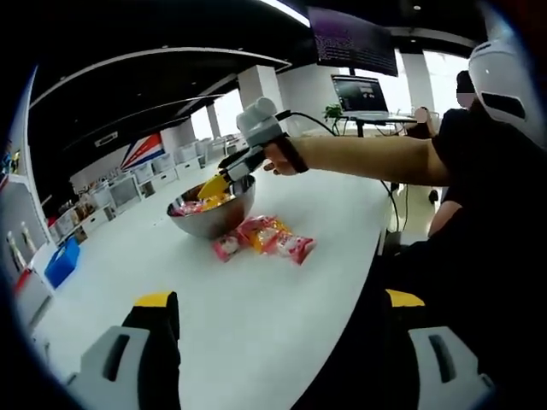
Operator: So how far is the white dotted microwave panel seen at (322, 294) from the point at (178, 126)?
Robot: The camera can't see the white dotted microwave panel from here.
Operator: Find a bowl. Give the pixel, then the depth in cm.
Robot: (209, 215), 27.7 cm
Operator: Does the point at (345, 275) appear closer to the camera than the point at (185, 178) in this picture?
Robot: Yep
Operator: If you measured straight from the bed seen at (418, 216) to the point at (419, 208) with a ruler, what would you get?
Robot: I don't see any bed in this image.
